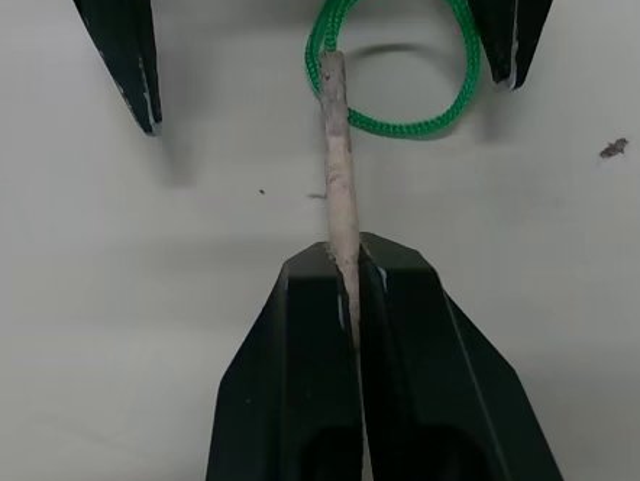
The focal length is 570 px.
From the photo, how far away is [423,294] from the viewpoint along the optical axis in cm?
7.4

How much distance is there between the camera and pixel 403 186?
4.28 inches

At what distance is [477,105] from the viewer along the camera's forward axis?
117 mm

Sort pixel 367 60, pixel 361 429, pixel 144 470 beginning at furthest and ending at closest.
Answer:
pixel 367 60 → pixel 144 470 → pixel 361 429

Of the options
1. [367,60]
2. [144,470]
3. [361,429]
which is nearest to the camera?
[361,429]

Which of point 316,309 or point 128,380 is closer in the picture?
point 316,309

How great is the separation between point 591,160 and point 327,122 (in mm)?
54

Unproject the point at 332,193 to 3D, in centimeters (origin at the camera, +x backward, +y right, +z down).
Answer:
(-10.1, 0.2, -0.8)

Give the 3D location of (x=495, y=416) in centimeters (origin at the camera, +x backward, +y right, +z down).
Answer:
(-6.4, 1.9, 1.9)

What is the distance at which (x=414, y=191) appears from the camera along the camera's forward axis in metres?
0.11

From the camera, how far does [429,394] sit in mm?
62

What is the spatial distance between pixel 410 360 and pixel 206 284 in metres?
0.05

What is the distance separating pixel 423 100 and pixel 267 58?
34 millimetres

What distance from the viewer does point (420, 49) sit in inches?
4.78

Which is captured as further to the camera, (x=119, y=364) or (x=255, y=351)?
(x=119, y=364)

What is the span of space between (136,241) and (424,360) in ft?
0.20

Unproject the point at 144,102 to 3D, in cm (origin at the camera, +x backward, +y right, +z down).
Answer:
(-9.5, -3.0, -2.4)

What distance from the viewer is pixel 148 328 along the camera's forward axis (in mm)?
99

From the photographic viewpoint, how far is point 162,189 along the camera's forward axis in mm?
109

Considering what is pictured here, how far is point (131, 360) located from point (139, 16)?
0.06 meters

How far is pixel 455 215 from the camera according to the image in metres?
0.11

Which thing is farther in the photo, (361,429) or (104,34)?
(104,34)

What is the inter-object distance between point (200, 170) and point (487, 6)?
0.06 m
